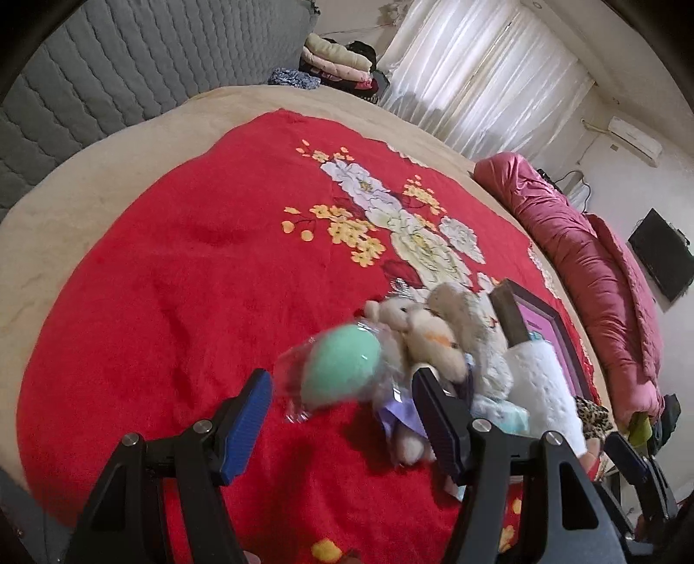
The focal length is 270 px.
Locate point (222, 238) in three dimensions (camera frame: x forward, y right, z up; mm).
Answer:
(207, -104, 55)

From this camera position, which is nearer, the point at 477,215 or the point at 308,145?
the point at 308,145

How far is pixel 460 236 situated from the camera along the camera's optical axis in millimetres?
460

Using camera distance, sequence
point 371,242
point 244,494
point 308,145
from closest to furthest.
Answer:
1. point 244,494
2. point 371,242
3. point 308,145

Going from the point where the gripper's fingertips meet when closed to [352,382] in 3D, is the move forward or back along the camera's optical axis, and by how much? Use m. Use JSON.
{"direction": "forward", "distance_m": 0.021}

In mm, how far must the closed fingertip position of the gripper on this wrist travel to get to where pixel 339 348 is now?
28

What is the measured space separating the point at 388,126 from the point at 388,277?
1011 millimetres

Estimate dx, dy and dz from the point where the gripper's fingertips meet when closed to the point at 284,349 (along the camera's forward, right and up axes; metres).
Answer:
(0.043, -0.039, 0.004)

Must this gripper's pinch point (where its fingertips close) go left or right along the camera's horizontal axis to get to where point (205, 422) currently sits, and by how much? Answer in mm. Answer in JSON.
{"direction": "left", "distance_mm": 46}

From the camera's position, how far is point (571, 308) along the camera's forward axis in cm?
65.9

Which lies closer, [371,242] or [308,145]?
[371,242]

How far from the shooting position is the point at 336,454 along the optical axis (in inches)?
5.75

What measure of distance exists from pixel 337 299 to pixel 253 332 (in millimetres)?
78

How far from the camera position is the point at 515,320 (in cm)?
30.8

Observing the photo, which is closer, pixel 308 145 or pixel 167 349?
pixel 167 349

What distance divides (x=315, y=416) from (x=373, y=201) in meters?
0.33

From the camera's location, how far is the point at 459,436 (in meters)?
0.07

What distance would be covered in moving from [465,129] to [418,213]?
107.16 inches

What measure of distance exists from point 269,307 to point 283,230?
90 millimetres

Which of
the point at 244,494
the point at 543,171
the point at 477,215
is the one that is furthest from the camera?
the point at 543,171

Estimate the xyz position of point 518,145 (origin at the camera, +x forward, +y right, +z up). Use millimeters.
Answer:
(2210, 2038, 1839)

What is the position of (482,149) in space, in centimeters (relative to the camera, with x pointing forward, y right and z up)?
(235.2, 157.1, 173.7)

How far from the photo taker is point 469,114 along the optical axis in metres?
2.05

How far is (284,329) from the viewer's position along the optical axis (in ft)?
0.60

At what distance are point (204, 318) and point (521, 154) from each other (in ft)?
11.65

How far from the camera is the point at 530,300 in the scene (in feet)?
1.29

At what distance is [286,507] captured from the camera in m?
0.11
